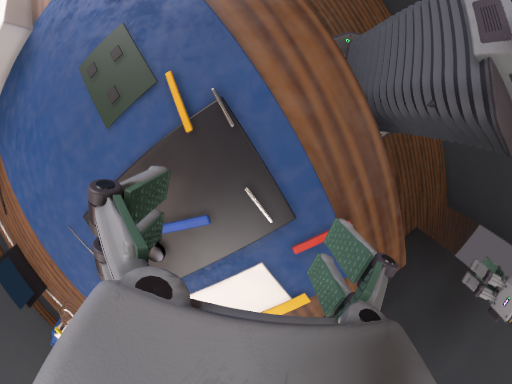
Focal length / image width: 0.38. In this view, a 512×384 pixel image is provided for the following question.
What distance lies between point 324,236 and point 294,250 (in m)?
0.07

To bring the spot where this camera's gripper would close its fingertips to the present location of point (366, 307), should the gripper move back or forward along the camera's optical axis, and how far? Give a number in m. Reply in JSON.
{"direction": "back", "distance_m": 0.082}

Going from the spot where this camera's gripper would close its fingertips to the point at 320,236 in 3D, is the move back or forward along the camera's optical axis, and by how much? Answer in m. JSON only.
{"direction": "forward", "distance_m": 0.283}

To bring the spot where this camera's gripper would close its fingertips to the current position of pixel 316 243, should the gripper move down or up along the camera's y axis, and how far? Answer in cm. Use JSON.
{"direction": "down", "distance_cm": 9.1}

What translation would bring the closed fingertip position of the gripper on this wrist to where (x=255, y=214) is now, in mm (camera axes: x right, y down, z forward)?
(5, 20, 255)

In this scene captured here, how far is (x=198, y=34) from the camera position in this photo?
271 mm

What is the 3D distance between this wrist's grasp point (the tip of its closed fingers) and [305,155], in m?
0.27

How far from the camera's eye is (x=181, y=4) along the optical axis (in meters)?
0.24

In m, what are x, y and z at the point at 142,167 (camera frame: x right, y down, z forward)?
(-0.223, -0.048, 0.336)

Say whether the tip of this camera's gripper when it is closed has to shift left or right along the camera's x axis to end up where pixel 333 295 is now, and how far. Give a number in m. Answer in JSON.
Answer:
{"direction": "right", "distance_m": 0.053}

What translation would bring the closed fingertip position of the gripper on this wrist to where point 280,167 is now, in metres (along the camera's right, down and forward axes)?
(0.053, -0.071, 0.239)

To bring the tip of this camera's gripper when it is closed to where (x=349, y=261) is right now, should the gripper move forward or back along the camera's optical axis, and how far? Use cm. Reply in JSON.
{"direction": "back", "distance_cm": 2.9}

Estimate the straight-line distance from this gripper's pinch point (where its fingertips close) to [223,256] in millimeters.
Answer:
314

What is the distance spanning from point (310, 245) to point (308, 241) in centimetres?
1.1

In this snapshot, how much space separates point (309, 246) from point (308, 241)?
1.3 cm

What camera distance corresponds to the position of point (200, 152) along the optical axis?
33.7 centimetres

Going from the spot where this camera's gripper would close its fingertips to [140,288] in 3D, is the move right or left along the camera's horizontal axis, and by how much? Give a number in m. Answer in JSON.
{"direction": "left", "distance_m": 0.017}

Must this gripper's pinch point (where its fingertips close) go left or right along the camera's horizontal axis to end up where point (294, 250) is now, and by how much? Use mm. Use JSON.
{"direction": "right", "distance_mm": 92}

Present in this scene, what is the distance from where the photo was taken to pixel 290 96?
13.01 inches

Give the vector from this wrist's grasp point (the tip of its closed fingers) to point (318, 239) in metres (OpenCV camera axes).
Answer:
(0.146, 0.081, 0.283)
